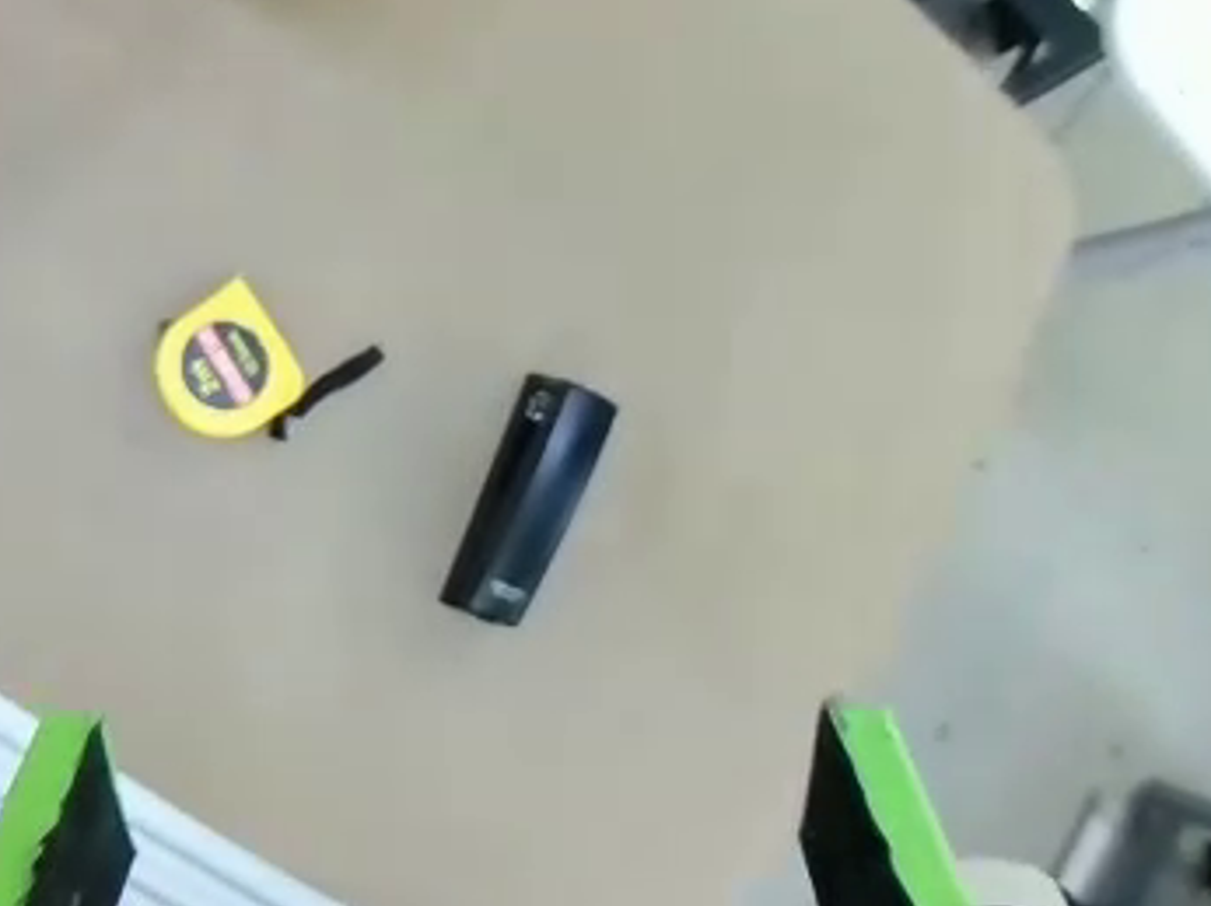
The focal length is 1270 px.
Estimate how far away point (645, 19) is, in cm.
65.4
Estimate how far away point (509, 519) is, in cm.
56.2
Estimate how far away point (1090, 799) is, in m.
1.89
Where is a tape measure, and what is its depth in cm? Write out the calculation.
Position in the image: (225, 365)
Endpoints: (183, 311), (264, 429)
Span in pixels = √((264 - 183)² + (429 - 311)²) = 143 px
Actual span ≈ 6.2 cm
Distance = focal length · actual span / span in pixels = 1270 · 6.2 / 143 = 55.1 cm
